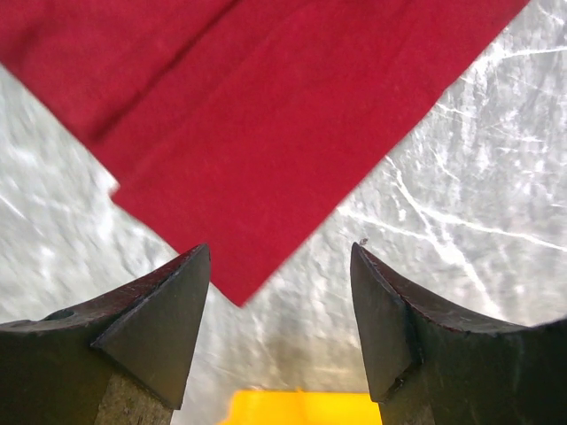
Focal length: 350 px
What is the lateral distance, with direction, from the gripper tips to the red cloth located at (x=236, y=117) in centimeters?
3.2 left

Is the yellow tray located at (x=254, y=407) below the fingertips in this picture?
yes

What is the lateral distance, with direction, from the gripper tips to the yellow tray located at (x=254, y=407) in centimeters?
2.0 left

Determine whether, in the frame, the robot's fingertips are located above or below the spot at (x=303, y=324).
above

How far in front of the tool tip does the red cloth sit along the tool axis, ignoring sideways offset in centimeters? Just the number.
12.1

